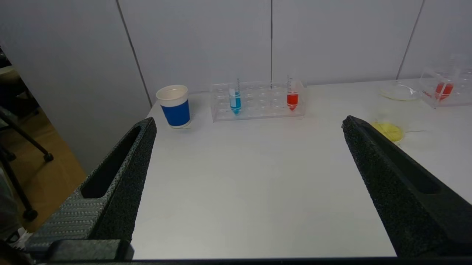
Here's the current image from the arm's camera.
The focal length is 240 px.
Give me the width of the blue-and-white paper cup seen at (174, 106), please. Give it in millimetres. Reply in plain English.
The blue-and-white paper cup seen at (174, 106) has a width of 66 millimetres.

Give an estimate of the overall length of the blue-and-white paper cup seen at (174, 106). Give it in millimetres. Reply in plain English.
Tip to tip, the blue-and-white paper cup seen at (174, 106) measures about 114 millimetres.

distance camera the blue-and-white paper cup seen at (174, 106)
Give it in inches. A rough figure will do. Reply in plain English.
The blue-and-white paper cup seen at (174, 106) lies at roughly 23 inches from the camera.

